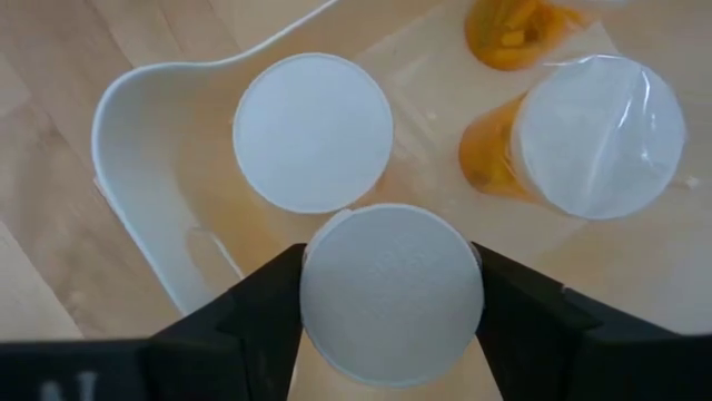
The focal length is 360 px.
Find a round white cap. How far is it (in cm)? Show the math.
Location: (599, 129)
Opposite edges: (523, 102), (674, 170)
Size in pixels = sqrt((674 - 523)**2 + (170 - 102)**2) = 166 px
Physical size ~ 4.3 cm
Depth = focal length * physical size / size in pixels = 360 * 4.3 / 166 = 9.3 cm
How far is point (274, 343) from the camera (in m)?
0.073
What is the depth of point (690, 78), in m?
0.158
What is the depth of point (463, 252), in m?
0.086
